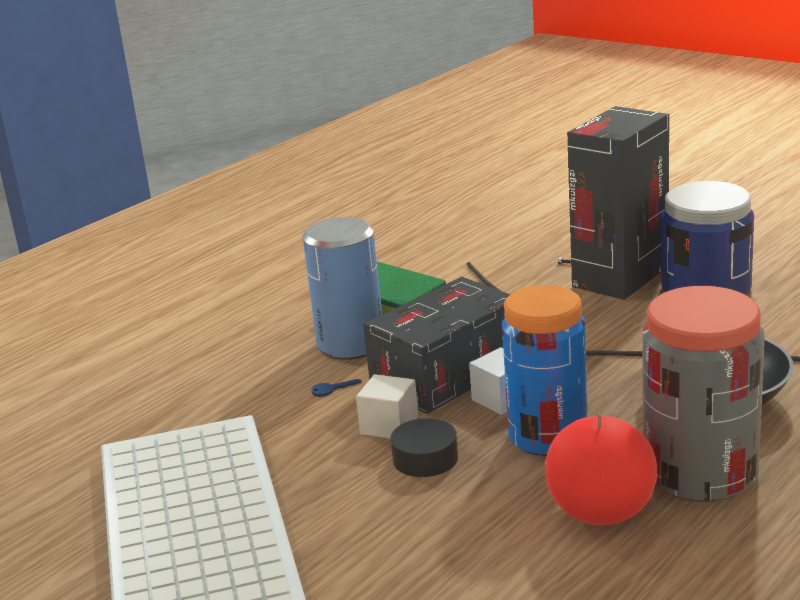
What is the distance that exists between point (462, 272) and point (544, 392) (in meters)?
0.38

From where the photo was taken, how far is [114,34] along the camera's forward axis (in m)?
3.79

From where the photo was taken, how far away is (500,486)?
3.281 feet

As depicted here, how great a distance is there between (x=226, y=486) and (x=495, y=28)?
163.13 inches

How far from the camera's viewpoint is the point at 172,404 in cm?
116.2

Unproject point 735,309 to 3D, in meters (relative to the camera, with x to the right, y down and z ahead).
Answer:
(0.243, 0.007, 0.924)

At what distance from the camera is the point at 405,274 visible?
1.28 meters

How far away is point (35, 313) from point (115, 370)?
0.18 metres

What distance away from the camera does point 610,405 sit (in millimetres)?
1095

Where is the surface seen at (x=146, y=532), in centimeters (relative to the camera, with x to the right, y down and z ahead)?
(-19.0, 17.4, 95.6)

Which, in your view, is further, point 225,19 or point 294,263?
point 225,19

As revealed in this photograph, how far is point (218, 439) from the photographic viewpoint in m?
1.07

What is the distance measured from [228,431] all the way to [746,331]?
437 millimetres

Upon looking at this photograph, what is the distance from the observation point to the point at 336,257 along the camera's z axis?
115.9 centimetres

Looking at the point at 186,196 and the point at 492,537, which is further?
the point at 186,196

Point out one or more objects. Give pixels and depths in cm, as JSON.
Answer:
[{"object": "can", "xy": [342, 284], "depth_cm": 117.1}]

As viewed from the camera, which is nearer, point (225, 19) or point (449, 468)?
point (449, 468)

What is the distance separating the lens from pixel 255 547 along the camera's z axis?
92.8cm
